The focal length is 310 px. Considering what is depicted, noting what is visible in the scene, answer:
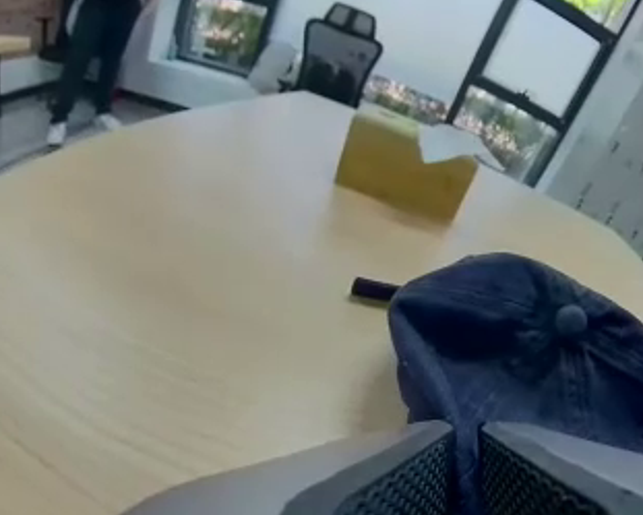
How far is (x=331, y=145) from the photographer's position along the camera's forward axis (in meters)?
0.488

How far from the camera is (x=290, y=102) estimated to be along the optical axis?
2.187 feet

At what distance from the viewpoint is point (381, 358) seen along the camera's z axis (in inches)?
6.91

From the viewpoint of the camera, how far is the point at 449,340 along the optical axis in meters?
0.124

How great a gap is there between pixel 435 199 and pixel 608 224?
84.76 inches

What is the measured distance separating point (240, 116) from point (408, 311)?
0.462 metres

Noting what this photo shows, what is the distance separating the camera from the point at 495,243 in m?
0.345

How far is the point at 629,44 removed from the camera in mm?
1263

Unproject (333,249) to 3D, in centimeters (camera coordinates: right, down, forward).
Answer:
(1.0, -0.7, 26.0)

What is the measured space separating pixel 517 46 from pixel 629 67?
0.875m

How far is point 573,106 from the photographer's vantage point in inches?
71.49

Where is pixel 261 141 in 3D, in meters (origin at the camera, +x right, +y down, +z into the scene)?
(-0.083, -0.148, 0.424)

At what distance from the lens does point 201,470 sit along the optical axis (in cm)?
11.7

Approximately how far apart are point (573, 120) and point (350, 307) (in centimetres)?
277.6

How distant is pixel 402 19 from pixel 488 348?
2.734 metres

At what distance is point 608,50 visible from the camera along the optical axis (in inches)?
57.91

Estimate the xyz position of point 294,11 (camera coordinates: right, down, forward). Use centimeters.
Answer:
(-37.2, -194.1, 230.9)

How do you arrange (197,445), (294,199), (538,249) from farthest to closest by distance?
(538,249), (294,199), (197,445)

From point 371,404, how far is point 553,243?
43.9cm

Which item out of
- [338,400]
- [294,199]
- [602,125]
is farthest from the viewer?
[602,125]

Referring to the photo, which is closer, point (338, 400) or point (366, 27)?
point (338, 400)

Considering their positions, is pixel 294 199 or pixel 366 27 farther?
pixel 366 27

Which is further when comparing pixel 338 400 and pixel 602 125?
pixel 602 125
